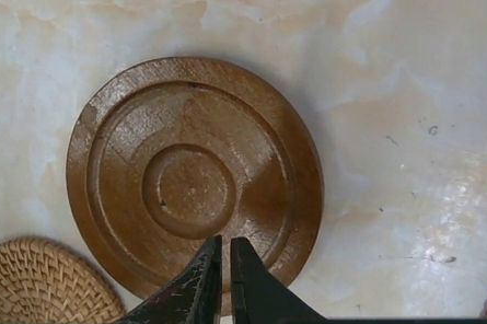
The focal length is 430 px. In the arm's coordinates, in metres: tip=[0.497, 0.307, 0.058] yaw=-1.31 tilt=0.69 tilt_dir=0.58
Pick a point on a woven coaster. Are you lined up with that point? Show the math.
Woven coaster: at (30, 281)
Where the gripper would land if it went straight down: (242, 216)
Error right in the image ≈ -0.109 m
Error up in the image ≈ -0.044 m
Image right, in the arm's axes = (cos(yaw), sin(yaw)) = (cos(-1.31), sin(-1.31)) = (0.258, -0.966)
Image up, in the arm's axes = (-sin(yaw), cos(yaw)) = (0.966, 0.258)
Move = error right · image right + error up · image up = -0.109 · (0.258, -0.966) + (-0.044) · (0.966, 0.258) = (-0.071, 0.094) m
New position = tip + move = (0.497, 0.307) + (-0.071, 0.094) = (0.426, 0.401) m
Length of the move = √((-0.071)² + 0.094²) = 0.118 m
Lined up (within 0.02 m)? 0.118 ≥ 0.02, so no
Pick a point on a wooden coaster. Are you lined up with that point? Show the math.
Wooden coaster: at (187, 152)
Where the gripper would land if it went straight down: (242, 216)
Error right in the image ≈ -0.022 m
Error up in the image ≈ 0.025 m
Image right, in the arm's axes = (cos(yaw), sin(yaw)) = (cos(-1.31), sin(-1.31)) = (0.258, -0.966)
Image up, in the arm's axes = (-sin(yaw), cos(yaw)) = (0.966, 0.258)
Move = error right · image right + error up · image up = -0.022 · (0.258, -0.966) + 0.025 · (0.966, 0.258) = (0.018, 0.028) m
New position = tip + move = (0.497, 0.307) + (0.018, 0.028) = (0.515, 0.335) m
Length of the move = √(0.018² + 0.028²) = 0.033 m
Lined up (within 0.02 m)? 0.033 ≥ 0.02, so no
